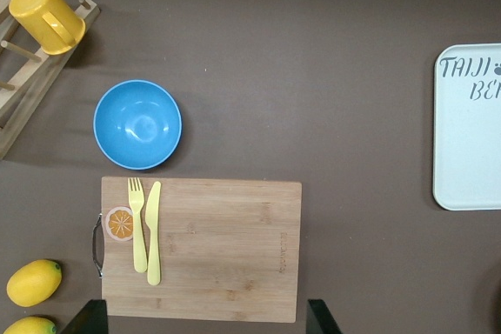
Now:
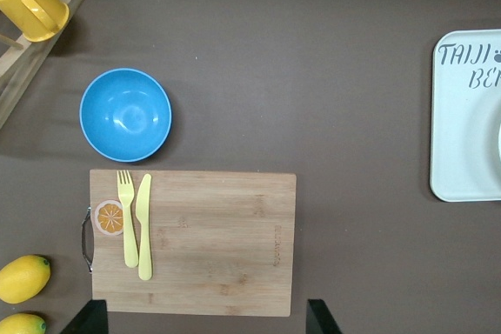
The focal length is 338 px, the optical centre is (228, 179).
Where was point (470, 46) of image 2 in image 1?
[470, 59]
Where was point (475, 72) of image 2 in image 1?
[476, 84]
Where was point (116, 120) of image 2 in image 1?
[127, 129]
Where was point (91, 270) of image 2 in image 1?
[101, 274]
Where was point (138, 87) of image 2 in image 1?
[150, 98]
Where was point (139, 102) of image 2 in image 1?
[150, 112]
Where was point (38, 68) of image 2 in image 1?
[54, 79]
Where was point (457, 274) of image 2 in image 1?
[460, 282]
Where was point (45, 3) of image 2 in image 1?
[64, 18]
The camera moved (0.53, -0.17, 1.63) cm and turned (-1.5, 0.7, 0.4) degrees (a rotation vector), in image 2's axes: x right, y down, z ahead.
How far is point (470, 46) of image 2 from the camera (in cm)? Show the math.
Same point in image 1: (470, 59)
Lens distortion: small
Corrected for the turn = (470, 59) rotated by (1.5, -0.7, -0.4) degrees = (465, 48)
Parallax in x = 465 - 470 = -5 px, too small to triangulate
Depth by eye ~ 52.6 cm
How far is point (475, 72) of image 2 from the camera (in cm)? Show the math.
Same point in image 1: (476, 84)
Lens distortion: small
Corrected for the turn = (476, 84) rotated by (1.5, -0.7, -0.4) degrees = (471, 74)
Parallax in x = 471 - 475 = -4 px, too small to triangulate
Depth by eye ~ 53.0 cm
